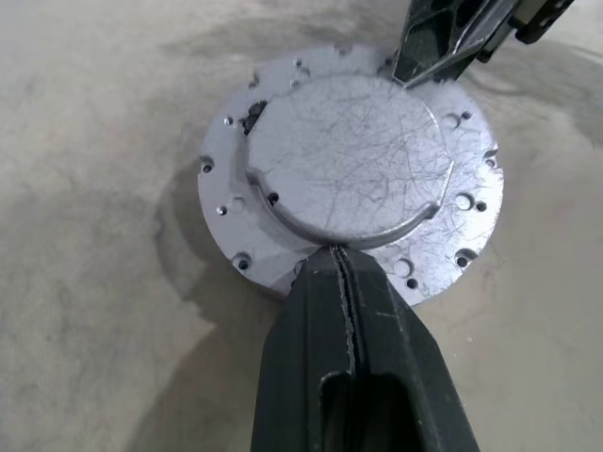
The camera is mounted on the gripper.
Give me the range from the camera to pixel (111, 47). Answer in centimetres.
19 cm

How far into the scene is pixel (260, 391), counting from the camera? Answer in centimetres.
6 cm

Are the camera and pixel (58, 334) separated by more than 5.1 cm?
yes

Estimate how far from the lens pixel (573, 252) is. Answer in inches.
6 in

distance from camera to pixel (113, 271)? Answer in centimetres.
12 cm

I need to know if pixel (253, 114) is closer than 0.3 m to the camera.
yes

